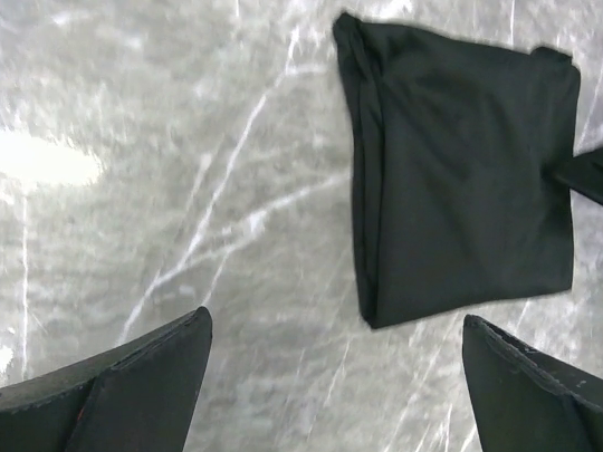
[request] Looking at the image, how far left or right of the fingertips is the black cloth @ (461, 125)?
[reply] 82 millimeters right
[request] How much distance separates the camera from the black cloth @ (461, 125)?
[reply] about 314 millimeters
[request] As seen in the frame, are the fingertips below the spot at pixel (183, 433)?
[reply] no
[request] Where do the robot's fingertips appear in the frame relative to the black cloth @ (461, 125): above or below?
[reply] below
